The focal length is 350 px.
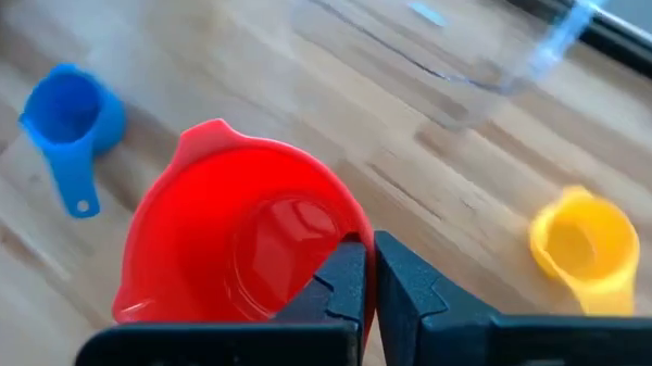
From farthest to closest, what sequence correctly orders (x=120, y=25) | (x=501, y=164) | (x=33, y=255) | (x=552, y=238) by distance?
(x=120, y=25)
(x=33, y=255)
(x=501, y=164)
(x=552, y=238)

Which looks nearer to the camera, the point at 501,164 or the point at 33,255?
the point at 501,164

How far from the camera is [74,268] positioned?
0.34 metres

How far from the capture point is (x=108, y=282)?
33.8 centimetres

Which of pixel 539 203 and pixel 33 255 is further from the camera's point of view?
pixel 33 255

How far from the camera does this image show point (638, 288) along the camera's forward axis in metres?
0.29

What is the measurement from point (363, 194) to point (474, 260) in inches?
4.56

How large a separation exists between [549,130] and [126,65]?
1.446ft

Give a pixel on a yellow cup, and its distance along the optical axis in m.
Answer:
(584,245), 0.299 m

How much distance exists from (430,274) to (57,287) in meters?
0.40

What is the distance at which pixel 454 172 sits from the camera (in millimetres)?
331

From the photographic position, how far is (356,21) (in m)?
0.37

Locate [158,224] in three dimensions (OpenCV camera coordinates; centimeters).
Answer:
(-5.7, 1.4, 12.1)

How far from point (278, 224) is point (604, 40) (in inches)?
15.12

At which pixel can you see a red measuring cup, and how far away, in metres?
(242, 240), 0.144 metres

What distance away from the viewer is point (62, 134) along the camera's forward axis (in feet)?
1.18

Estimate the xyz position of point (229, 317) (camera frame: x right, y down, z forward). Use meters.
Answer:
(-0.036, 0.051, 0.134)

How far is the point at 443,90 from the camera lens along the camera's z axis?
0.35 m

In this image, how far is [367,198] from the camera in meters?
0.33
